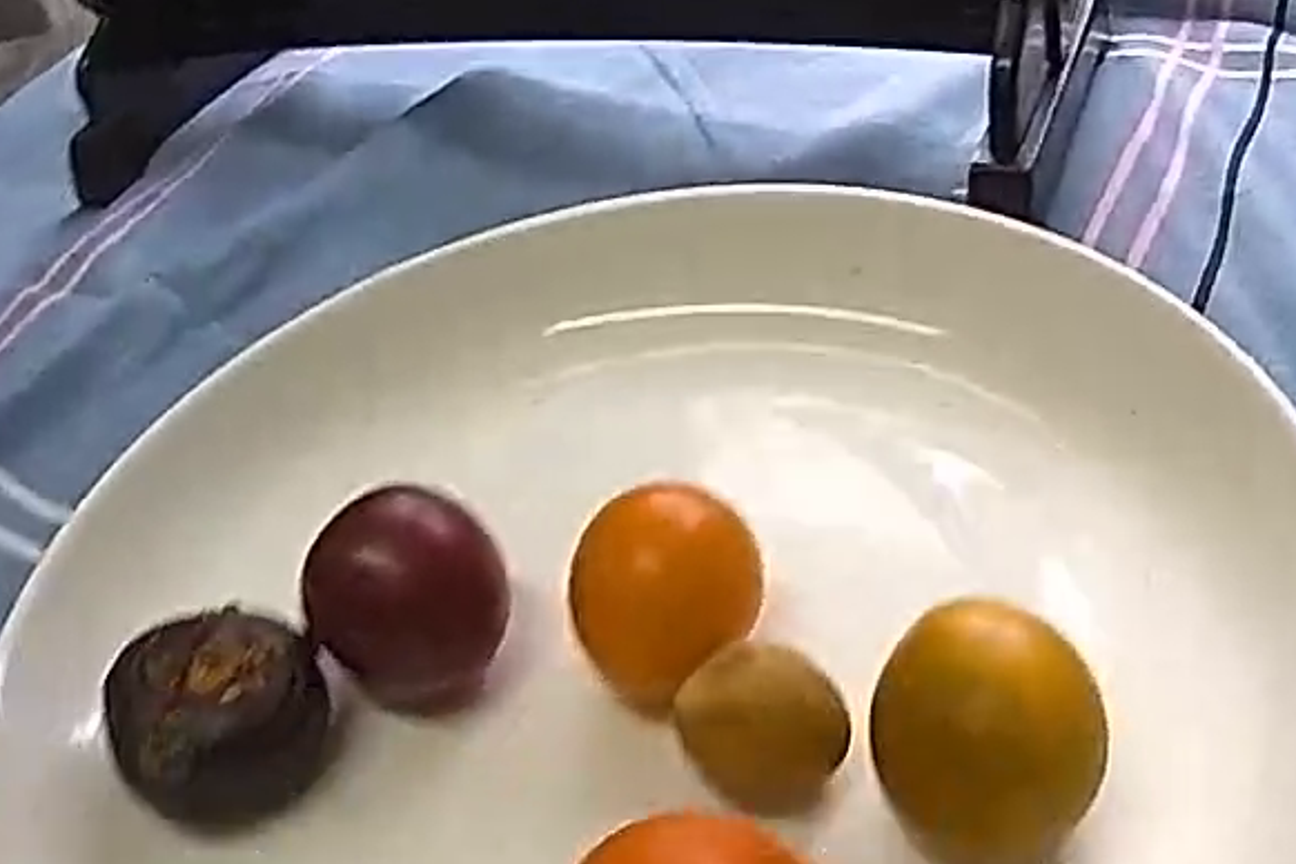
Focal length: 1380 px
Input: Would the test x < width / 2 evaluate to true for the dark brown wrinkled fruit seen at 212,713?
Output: Yes.
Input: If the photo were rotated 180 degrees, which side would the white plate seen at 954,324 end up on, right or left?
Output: Left.
